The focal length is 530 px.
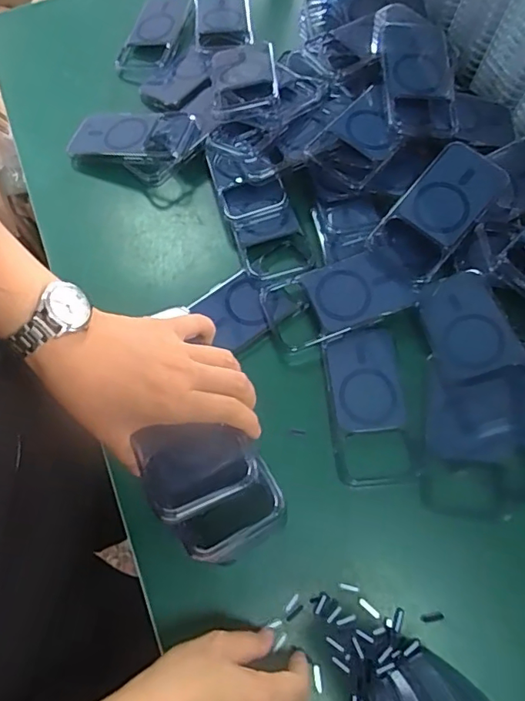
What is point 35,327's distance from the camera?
0.309 meters

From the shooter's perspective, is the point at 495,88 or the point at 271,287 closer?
the point at 271,287

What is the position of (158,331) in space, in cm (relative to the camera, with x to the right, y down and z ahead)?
(-7.2, -1.4, 36.5)

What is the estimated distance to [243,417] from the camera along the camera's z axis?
36.5 cm

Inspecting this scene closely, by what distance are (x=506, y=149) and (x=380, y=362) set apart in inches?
10.73

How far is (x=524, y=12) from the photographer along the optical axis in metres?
0.536

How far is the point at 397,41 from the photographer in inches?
23.66

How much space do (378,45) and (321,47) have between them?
68 mm

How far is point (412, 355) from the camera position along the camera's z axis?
533 millimetres

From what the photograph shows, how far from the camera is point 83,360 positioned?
0.323 metres

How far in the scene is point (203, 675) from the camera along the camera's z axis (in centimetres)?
37.5

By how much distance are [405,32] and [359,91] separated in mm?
99

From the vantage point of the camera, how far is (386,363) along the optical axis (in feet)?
1.731

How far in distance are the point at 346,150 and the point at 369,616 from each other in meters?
0.436

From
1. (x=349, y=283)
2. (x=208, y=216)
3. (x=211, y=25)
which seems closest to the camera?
(x=349, y=283)

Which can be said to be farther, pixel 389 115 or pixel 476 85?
pixel 476 85

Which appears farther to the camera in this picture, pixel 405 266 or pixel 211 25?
pixel 211 25

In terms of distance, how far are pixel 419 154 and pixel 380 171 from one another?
0.148 feet

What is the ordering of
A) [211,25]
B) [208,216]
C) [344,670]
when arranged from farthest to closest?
[211,25]
[208,216]
[344,670]

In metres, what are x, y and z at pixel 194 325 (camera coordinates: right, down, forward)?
(-0.051, -0.019, 0.387)

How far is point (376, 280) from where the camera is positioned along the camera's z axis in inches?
21.12

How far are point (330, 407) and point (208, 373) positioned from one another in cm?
19.0

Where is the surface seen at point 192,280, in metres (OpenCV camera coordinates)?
(-0.075, -0.076, 0.559)
